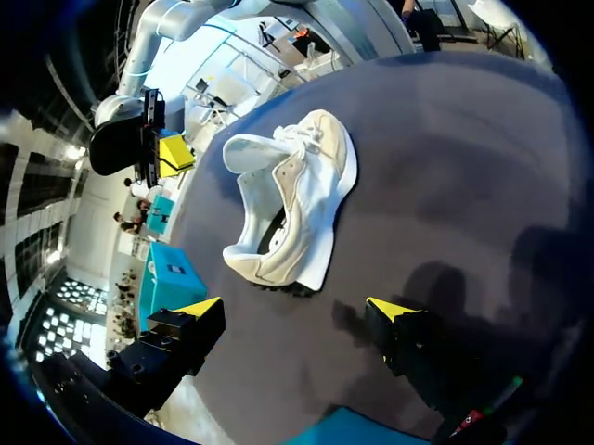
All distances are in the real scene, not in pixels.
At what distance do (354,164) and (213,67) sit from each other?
374.0 cm

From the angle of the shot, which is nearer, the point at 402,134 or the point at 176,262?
the point at 402,134

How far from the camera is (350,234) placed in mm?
245

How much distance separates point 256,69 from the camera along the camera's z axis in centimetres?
253.0

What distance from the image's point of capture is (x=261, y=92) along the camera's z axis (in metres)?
2.65

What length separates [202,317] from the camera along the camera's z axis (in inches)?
3.01

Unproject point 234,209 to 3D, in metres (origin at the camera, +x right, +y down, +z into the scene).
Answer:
(-0.152, -0.045, 0.475)

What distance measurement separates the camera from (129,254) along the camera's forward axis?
16.012 ft

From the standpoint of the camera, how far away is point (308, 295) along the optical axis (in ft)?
0.84

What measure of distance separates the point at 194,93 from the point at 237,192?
12.060 feet

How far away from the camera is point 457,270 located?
14.4 centimetres

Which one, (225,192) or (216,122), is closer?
(225,192)

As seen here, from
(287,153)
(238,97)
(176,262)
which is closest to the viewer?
(287,153)

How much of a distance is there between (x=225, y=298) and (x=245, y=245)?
0.22m

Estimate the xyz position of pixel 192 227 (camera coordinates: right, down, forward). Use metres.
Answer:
(-0.388, 0.002, 0.672)

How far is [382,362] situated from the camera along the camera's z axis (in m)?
0.16

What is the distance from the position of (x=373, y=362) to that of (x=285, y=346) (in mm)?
133

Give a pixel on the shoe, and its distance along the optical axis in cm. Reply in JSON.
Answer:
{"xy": [291, 200], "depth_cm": 20.4}
